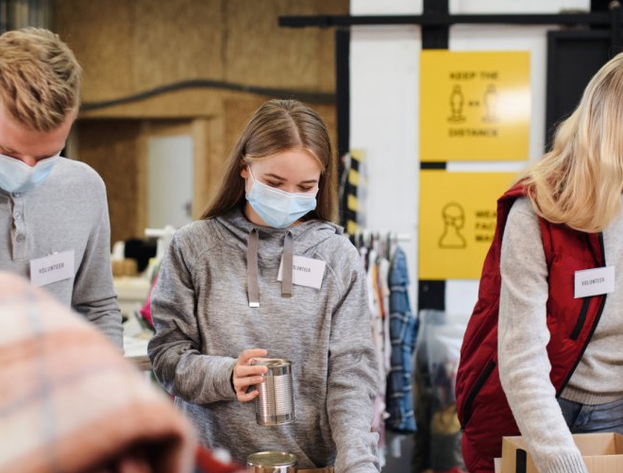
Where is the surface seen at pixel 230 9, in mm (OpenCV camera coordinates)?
(-977, -2739, 10087)

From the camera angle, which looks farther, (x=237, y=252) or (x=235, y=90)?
(x=235, y=90)

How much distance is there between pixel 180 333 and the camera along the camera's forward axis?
1.84 metres

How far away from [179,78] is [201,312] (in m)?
8.73

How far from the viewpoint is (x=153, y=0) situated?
10249 mm

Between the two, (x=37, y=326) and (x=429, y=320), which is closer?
(x=37, y=326)

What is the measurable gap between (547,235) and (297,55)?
8.48m

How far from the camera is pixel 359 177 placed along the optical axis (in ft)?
13.8

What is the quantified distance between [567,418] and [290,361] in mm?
664

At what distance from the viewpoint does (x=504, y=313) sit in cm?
178

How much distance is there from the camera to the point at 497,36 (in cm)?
423

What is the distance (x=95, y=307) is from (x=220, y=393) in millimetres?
383

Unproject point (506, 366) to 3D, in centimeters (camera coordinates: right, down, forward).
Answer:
(40, 27, 172)

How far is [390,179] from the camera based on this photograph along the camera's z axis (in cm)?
428

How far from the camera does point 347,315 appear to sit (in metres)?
1.84

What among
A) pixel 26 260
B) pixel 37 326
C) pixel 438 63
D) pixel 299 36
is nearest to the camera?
pixel 37 326

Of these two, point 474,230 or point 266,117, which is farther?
point 474,230

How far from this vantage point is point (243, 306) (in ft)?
5.93

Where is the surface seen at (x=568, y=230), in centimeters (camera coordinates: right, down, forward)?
(54, -1, 180)

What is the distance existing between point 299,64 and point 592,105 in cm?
837

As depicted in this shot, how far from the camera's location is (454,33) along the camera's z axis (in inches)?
167

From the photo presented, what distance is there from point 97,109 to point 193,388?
907cm

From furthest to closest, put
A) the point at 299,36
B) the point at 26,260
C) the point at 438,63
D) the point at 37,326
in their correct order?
the point at 299,36
the point at 438,63
the point at 26,260
the point at 37,326
